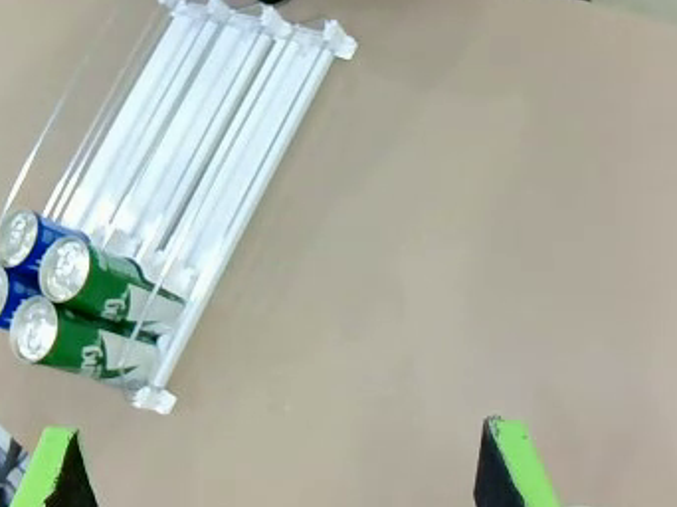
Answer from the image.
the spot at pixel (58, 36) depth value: 32.8 in
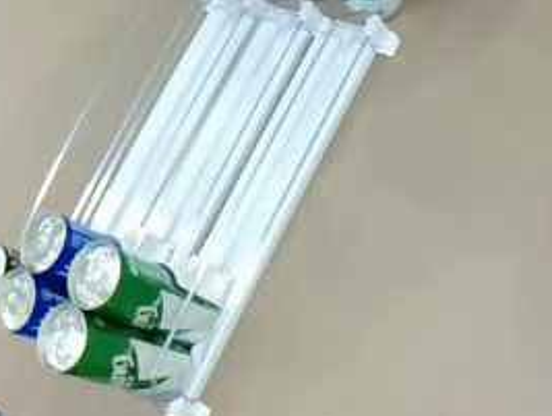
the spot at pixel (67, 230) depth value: 22.8 in
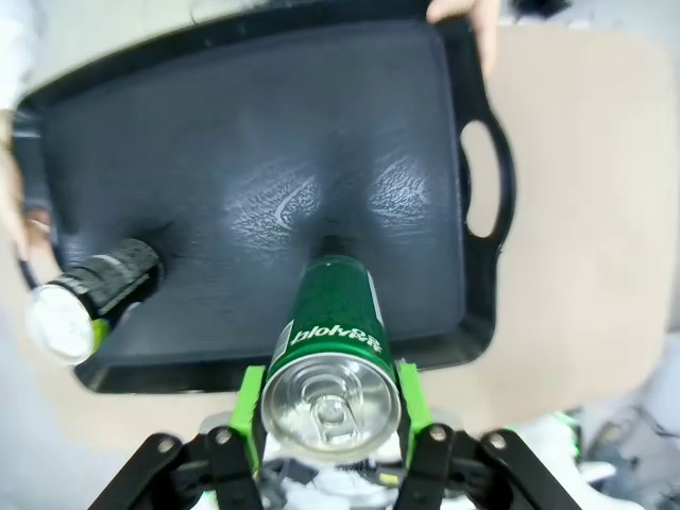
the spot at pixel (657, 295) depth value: 19.2 in
